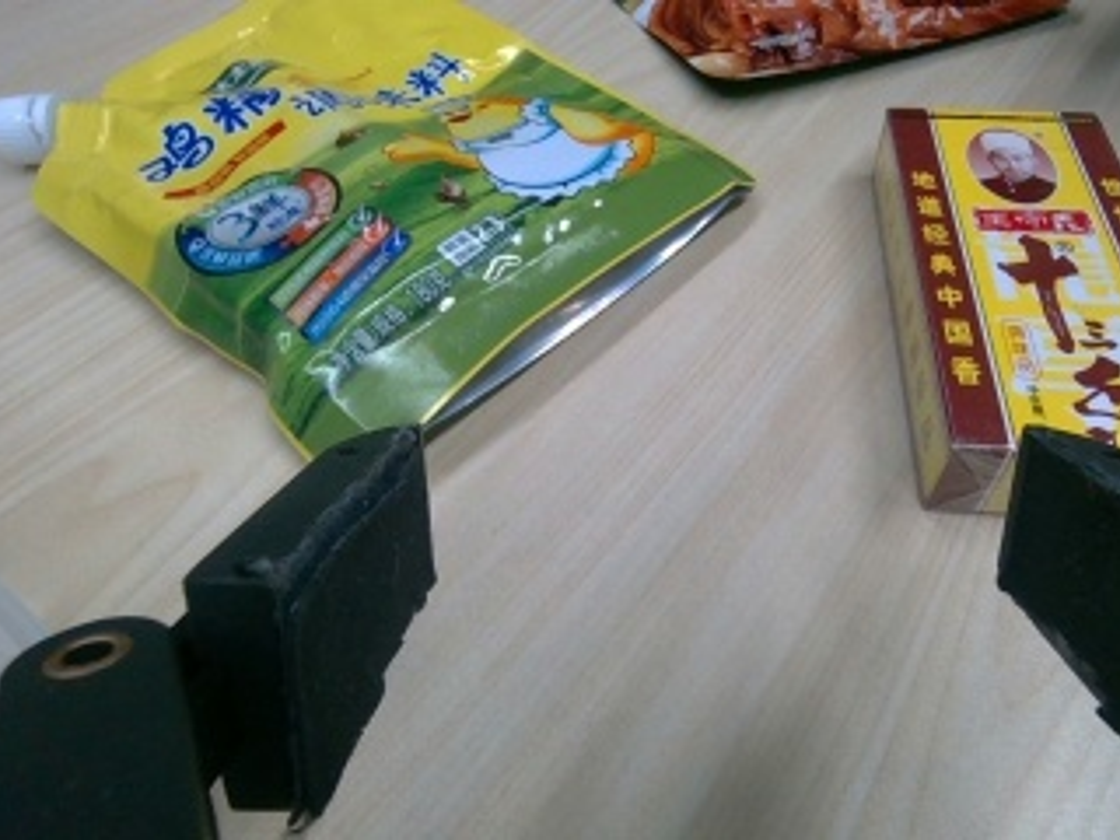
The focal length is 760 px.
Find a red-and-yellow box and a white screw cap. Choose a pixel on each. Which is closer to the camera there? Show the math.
Red-and-yellow box: pixel (1051, 330), depth: about 16.1 cm
White screw cap: pixel (15, 113), depth: about 23.0 cm
Compare the depths: 16.1 < 23.0
Closer to the camera: red-and-yellow box
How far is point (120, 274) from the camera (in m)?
0.213
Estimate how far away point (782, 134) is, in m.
0.247
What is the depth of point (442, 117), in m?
0.230
